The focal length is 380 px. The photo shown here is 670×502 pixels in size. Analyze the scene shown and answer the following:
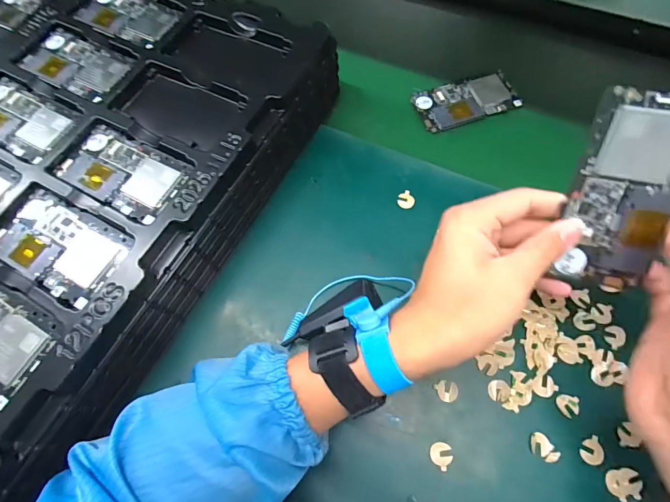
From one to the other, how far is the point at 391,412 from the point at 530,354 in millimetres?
133

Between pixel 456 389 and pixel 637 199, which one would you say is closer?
pixel 637 199

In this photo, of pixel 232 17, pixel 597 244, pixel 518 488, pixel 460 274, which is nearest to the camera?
pixel 460 274

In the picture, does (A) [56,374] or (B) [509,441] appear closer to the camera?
(A) [56,374]

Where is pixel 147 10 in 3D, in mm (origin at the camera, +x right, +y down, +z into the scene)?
(-220, -282, 441)

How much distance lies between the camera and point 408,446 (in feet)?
1.04

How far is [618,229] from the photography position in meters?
0.25

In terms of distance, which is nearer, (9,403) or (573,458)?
(9,403)

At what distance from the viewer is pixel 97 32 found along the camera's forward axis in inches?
17.05

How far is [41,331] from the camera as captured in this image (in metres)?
0.30

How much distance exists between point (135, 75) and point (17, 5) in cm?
33.1

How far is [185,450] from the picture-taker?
26.1cm

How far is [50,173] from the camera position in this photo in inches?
14.15

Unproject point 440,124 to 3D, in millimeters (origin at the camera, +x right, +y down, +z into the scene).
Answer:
(126, -152, 458)

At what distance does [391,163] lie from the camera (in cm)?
43.5

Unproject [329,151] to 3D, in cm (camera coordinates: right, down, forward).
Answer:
(-0.7, -11.7, 44.8)

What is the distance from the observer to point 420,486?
30.7 centimetres

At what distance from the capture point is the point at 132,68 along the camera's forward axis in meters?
0.41

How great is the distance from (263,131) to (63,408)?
280 millimetres

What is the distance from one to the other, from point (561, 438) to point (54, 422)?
15.42 inches

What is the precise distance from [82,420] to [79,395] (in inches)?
1.25

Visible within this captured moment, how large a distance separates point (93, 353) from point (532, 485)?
35.4 centimetres

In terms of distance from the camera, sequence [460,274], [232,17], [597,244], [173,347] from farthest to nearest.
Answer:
[232,17] → [173,347] → [597,244] → [460,274]
